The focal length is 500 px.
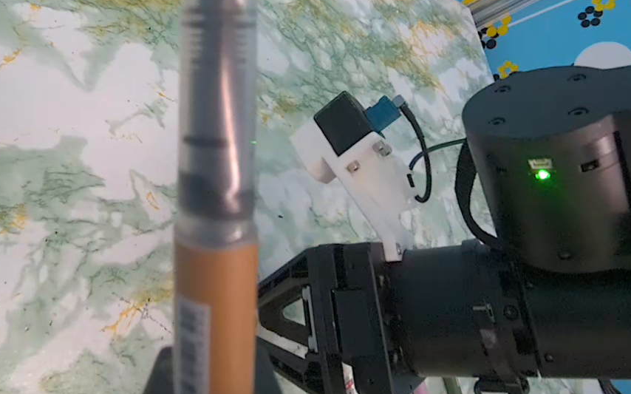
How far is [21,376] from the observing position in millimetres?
230

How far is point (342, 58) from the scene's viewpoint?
527 millimetres

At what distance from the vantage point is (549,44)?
0.875m

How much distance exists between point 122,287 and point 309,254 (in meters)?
0.107

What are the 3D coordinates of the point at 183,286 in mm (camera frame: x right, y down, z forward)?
(-18, 11, 68)

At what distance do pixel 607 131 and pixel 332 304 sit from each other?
0.133 meters

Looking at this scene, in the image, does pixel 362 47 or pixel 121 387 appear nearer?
pixel 121 387

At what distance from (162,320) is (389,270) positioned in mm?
129

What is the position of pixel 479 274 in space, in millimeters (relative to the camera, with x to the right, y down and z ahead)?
(71, 29, 261)

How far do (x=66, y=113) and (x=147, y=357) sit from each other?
0.137 m

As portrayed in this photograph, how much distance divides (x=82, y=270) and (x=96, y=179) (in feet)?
0.160

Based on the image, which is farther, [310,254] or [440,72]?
[440,72]

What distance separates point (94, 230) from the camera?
27.1 centimetres

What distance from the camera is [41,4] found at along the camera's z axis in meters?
0.269

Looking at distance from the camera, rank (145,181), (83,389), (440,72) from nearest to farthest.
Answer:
1. (83,389)
2. (145,181)
3. (440,72)

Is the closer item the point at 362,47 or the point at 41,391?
the point at 41,391

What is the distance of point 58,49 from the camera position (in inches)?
10.73

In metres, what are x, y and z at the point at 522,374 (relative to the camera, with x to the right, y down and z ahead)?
(0.084, 0.067, 0.257)

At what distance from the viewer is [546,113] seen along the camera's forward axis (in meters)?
0.213

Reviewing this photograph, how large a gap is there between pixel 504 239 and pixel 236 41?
20.6 centimetres

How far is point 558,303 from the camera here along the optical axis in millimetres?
245

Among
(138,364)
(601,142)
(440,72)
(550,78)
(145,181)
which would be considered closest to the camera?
(601,142)

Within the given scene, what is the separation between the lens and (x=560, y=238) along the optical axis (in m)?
0.223
